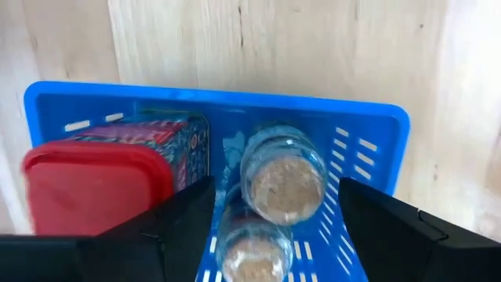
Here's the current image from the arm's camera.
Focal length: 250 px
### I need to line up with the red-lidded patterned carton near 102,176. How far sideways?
left 5.6 cm

